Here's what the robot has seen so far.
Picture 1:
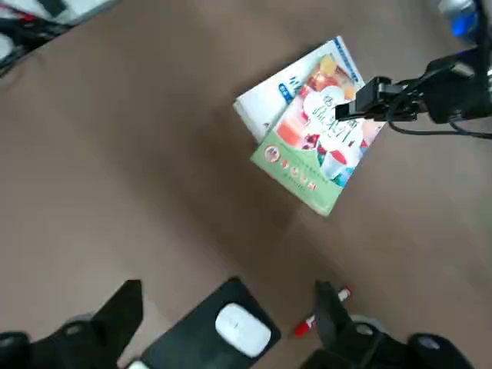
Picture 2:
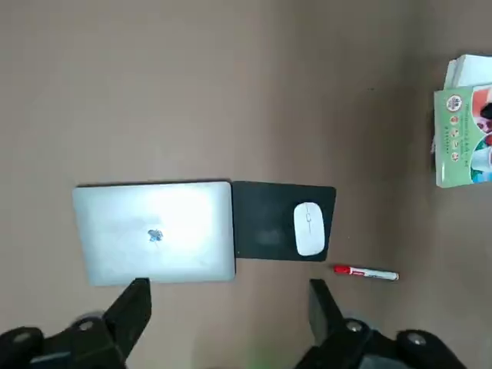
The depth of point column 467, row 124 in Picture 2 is 0.53 m.
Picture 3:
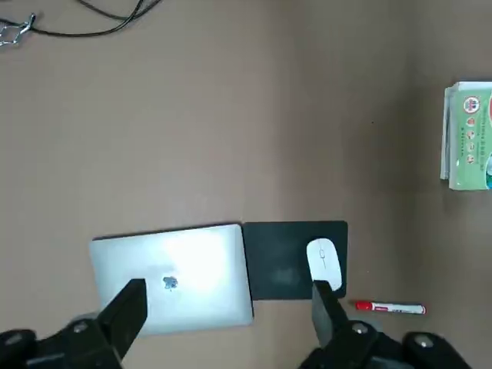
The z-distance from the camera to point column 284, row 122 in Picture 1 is 0.52 m.
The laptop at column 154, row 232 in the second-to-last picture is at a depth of 0.59 m.
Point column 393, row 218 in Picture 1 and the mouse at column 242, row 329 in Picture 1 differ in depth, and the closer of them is the mouse at column 242, row 329 in Picture 1.
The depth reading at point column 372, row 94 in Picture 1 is 0.38 m.
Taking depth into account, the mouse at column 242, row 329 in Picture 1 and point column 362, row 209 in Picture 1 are 0.34 m apart.
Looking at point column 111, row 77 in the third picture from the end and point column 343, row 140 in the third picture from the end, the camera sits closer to point column 111, row 77 in the third picture from the end.
